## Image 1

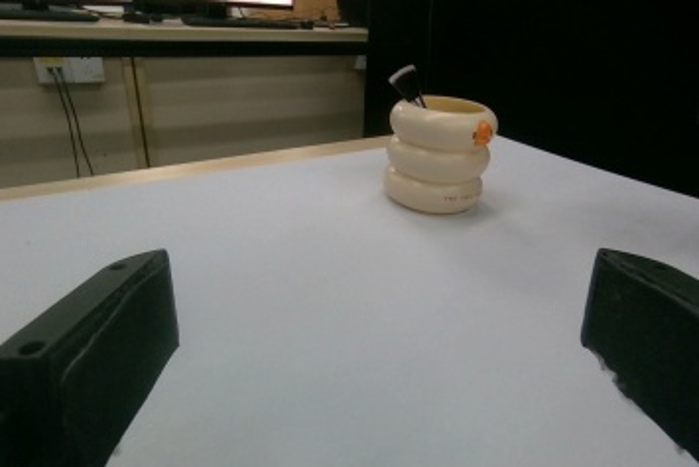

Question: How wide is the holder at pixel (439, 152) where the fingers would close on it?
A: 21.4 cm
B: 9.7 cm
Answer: B

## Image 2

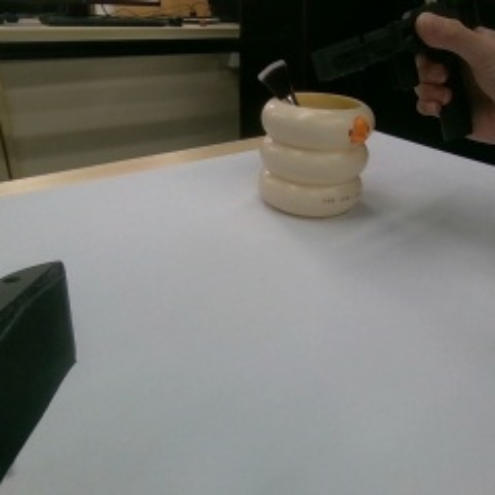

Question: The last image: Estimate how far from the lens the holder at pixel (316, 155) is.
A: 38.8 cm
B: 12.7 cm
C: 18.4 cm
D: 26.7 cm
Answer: A

